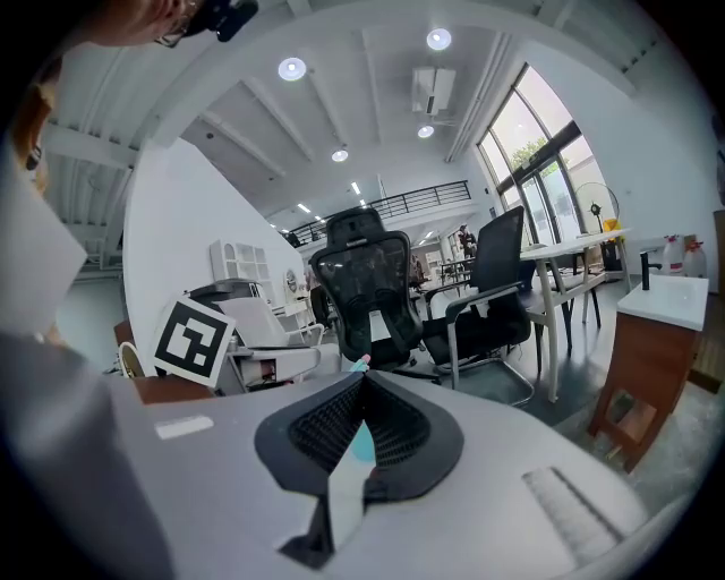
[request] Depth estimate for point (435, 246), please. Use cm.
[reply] 567.4 centimetres.
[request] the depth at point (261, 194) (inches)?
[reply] 215.3 inches.
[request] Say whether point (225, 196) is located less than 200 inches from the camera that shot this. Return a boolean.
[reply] True
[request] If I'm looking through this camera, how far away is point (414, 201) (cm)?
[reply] 519.6 centimetres.
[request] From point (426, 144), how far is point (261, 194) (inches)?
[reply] 245.6 inches.
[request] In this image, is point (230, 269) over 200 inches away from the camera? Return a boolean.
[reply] False
